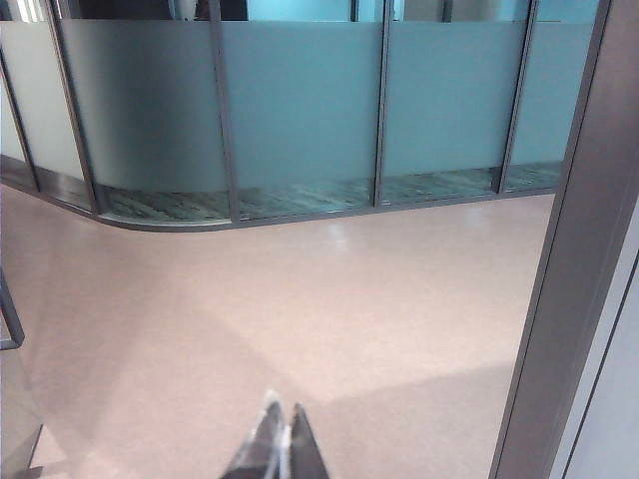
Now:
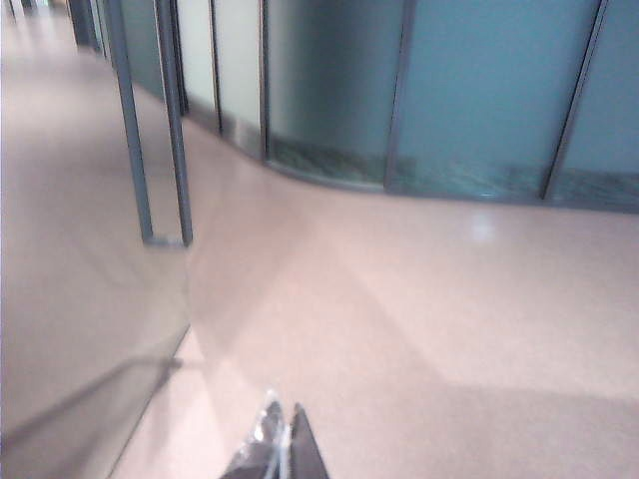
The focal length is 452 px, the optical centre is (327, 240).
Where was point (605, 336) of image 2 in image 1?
[441, 320]
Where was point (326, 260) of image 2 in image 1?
[185, 311]
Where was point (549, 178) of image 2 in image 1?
[375, 186]
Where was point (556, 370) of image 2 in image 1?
[408, 362]
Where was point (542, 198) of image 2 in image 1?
[373, 205]
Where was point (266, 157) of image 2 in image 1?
[97, 211]
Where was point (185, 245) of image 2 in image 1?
[15, 345]
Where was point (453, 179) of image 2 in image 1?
[295, 201]
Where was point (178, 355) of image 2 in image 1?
[34, 463]
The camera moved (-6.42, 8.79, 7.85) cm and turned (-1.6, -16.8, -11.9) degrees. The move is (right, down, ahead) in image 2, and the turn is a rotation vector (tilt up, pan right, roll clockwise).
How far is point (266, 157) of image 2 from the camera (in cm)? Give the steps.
Same point in image 1: (97, 211)
Lens distortion: small
Corrected for the turn = (97, 211) rotated by (1.6, 16.8, 11.9) degrees = (255, 172)
Parallax in y = 172 − 157 = 15 px
Pixels from centre = 172 − 240 = -68 px
Depth = (focal length × move down − pixels from centre × move ahead) ÷ parallax = (452 × 8.79 − (-68) × 7.85) ÷ 15 = (3973.08 − (-533.8)) ÷ 15 = 4506.88 ÷ 15 = 300.5 cm
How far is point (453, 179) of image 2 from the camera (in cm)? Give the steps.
Same point in image 1: (295, 201)
Lens distortion: small
Corrected for the turn = (295, 201) rotated by (1.6, 16.8, 11.9) degrees = (439, 195)
Parallax in y = 195 − 179 = 16 px
Pixels from centre = 195 − 240 = -45 px
Depth = (focal length × move down − pixels from centre × move ahead) ÷ parallax = (452 × 8.79 − (-45) × 7.85) ÷ 16 = (3973.08 − (-353.25)) ÷ 16 = 4326.33 ÷ 16 = 270.4 cm
